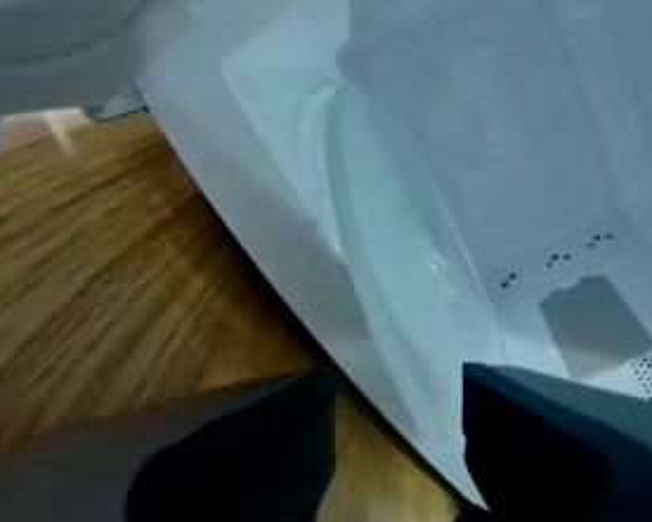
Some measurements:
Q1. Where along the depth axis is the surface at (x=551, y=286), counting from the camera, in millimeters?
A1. It's about 301 millimeters away.

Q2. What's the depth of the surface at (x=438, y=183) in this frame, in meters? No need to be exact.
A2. Around 0.34 meters.

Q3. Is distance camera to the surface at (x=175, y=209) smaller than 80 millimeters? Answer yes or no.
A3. No

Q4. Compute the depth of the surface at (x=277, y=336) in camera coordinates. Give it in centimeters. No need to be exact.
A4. Maybe 14 centimeters.

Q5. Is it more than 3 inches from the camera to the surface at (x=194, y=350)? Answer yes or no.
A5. Yes

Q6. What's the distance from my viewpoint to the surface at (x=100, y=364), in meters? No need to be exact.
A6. 0.09 meters from the camera.

